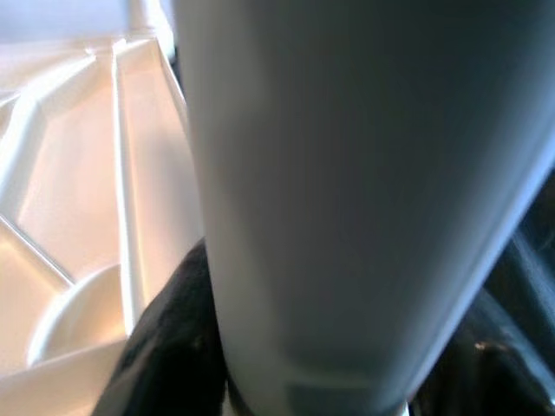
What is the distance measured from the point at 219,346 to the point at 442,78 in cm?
5.3

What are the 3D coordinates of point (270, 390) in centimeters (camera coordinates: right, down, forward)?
(-0.1, 3.2, 5.9)

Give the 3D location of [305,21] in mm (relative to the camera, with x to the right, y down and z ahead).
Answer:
(3, -21, 41)

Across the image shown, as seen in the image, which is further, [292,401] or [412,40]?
[292,401]

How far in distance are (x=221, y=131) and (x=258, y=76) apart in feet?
0.035

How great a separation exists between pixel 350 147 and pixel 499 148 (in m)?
0.019

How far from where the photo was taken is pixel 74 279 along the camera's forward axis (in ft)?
0.380

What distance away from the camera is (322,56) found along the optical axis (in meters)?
0.042

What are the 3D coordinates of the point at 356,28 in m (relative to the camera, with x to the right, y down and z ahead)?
(0.009, -0.020, 0.039)

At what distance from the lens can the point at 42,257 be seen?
0.416 ft

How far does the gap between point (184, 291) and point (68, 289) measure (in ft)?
0.236

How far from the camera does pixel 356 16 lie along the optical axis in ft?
0.127

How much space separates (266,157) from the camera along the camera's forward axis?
0.050 metres

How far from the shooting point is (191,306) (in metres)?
0.060

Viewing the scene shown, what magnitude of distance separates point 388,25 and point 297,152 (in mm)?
18

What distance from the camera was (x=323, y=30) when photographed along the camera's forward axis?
40mm

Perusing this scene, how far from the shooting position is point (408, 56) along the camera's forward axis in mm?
39

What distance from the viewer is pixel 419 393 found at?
0.201 ft
